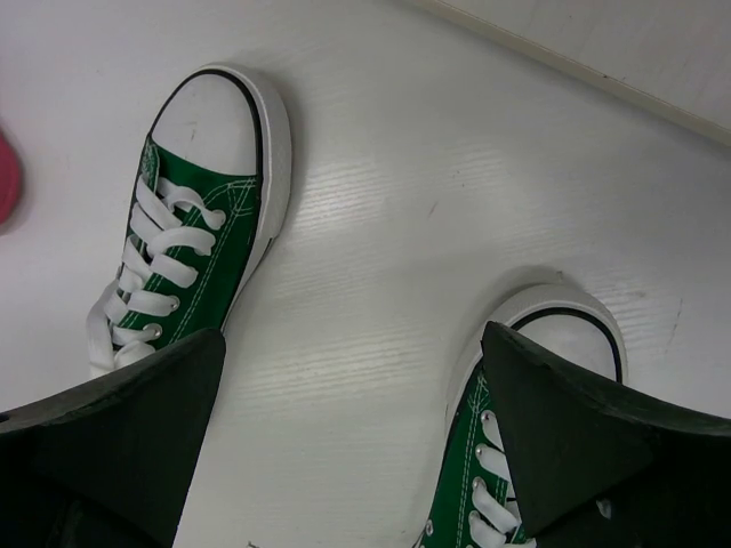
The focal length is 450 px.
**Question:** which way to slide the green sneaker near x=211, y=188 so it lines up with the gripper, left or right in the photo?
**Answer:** right

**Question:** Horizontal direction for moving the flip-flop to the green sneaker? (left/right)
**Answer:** right

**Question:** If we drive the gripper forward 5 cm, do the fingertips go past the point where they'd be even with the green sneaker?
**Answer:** no

